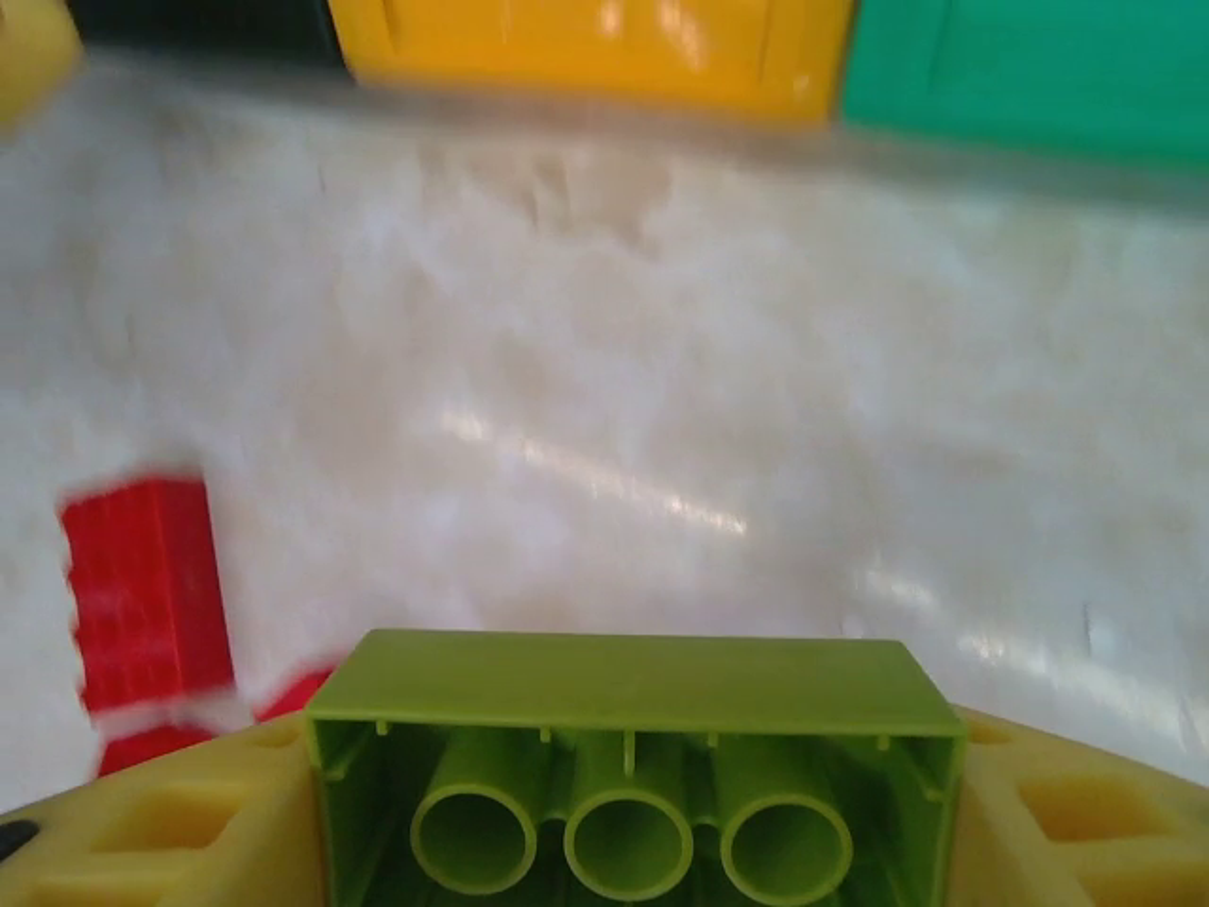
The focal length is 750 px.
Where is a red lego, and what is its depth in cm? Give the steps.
Pixel: (142, 596)
Edge pixels: (127, 485), (159, 700)
Apparent size = √((159 − 127)² + (700 − 485)²) = 217 px
Physical size ≈ 6.0 cm
Depth = focal length × physical size ÷ apparent size = 750 × 6.0 ÷ 217 = 20.7 cm
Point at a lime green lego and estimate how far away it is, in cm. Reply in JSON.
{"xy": [633, 726], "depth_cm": 7.1}
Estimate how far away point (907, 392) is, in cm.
17.5
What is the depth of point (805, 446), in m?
0.179
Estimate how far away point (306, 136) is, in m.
0.225
